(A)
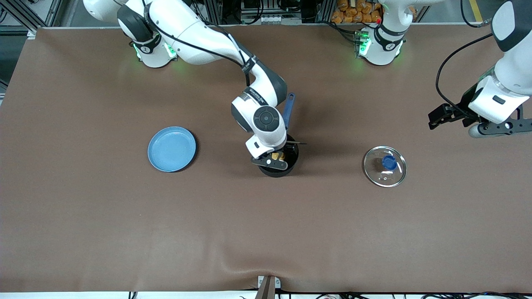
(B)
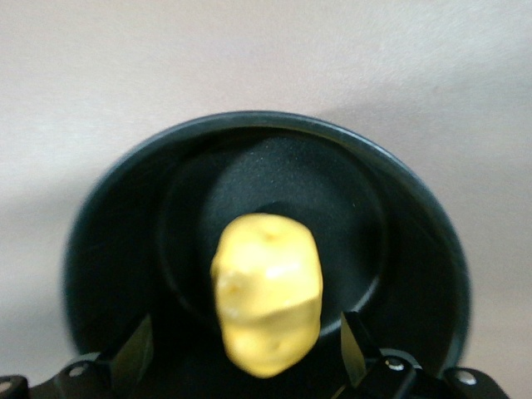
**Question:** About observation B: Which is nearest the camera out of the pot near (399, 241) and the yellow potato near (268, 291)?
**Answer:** yellow potato

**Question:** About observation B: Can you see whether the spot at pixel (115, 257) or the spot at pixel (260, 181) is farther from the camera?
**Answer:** spot at pixel (260, 181)

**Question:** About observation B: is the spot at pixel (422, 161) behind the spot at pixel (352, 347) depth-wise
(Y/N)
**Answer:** Y

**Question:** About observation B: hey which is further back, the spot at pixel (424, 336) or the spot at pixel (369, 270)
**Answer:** spot at pixel (369, 270)

